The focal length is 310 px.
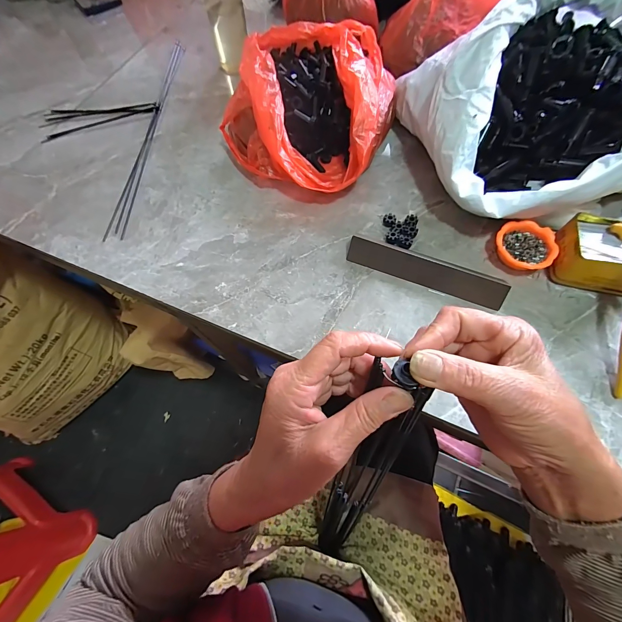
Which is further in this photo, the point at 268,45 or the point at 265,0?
the point at 265,0

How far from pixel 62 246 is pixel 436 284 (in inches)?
22.52

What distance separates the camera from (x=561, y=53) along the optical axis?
435 mm

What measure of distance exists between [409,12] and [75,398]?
1403 mm

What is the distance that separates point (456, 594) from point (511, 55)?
29.86 inches

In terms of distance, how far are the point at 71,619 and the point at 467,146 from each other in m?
0.618

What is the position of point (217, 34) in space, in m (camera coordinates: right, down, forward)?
(-0.185, -0.548, 0.616)

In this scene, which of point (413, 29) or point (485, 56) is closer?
point (485, 56)

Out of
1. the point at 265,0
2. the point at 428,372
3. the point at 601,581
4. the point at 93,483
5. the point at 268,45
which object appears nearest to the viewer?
the point at 428,372

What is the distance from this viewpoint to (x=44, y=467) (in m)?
1.108

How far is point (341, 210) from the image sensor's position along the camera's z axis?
49.8 cm

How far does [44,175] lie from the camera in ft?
1.837

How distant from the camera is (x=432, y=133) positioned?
454mm

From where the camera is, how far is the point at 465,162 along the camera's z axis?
1.471 feet

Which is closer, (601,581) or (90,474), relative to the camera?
(601,581)

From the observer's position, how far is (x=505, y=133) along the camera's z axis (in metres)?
0.476

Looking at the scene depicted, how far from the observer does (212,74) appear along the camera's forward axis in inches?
26.59

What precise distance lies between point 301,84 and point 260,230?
0.850ft

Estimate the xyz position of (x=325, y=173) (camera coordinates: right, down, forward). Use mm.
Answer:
(24, -229, 519)

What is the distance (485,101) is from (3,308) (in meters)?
1.167

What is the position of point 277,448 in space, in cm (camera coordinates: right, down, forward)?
(-2.0, 8.4, 19.1)

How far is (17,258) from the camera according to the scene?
83.1 centimetres

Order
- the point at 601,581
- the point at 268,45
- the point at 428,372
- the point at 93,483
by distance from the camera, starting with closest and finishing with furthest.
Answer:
the point at 428,372, the point at 601,581, the point at 268,45, the point at 93,483
